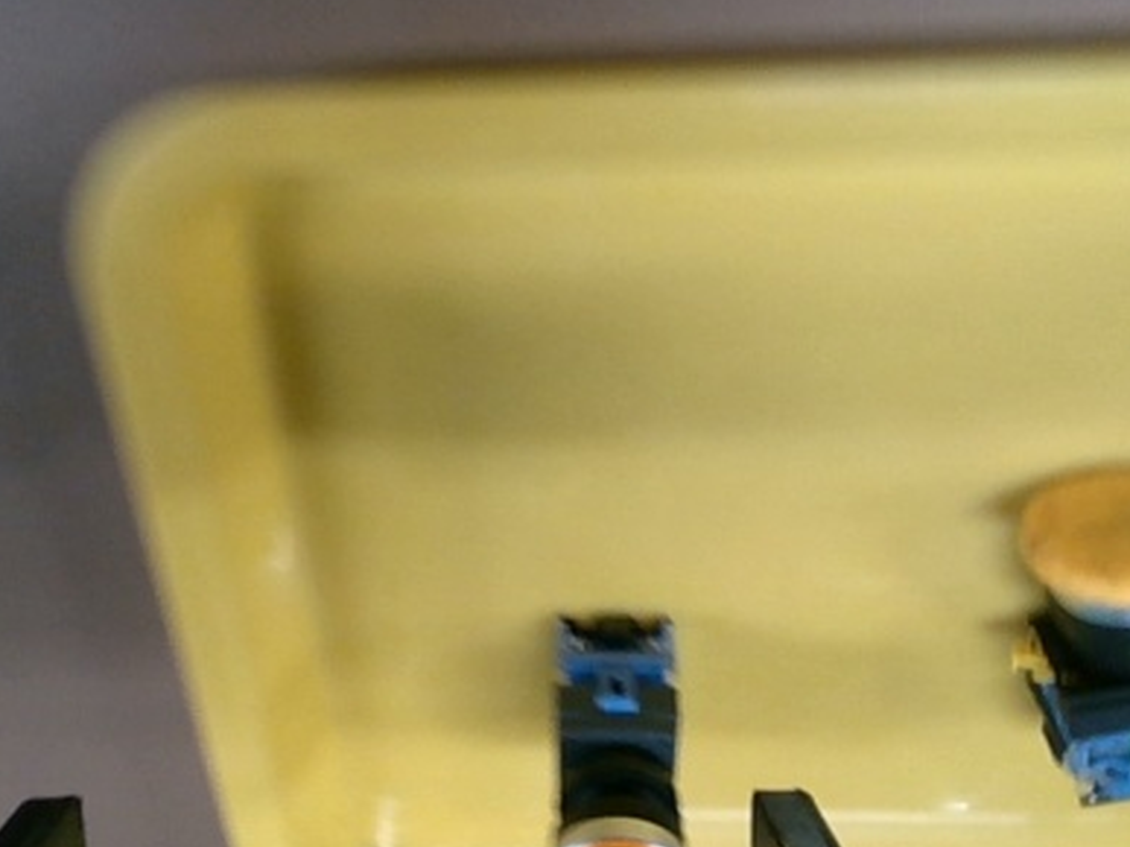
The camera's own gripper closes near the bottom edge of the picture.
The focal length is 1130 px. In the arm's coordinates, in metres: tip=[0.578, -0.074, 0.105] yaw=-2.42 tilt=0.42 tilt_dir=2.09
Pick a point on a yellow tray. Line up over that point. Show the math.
Yellow tray: at (719, 366)
Going straight down, the gripper lands at: (483, 425)
Error right in the image ≈ 0.051 m
Error up in the image ≈ 0.017 m
Image right, in the arm's axes = (cos(yaw), sin(yaw)) = (cos(-2.42), sin(-2.42)) = (-0.751, -0.661)
Image up, in the arm's axes = (-sin(yaw), cos(yaw)) = (0.661, -0.751)
Move = error right × image right + error up × image up = 0.051 × (-0.751, -0.661) + 0.017 × (0.661, -0.751) = (-0.027, -0.046) m
Goal = tip + move = (0.578, -0.074) + (-0.027, -0.046) = (0.551, -0.120) m
Distance to move = √((-0.027)² + (-0.046)²) = 0.053 m
Already lined up (within 0.02 m)? 0.053 ≥ 0.02, so no
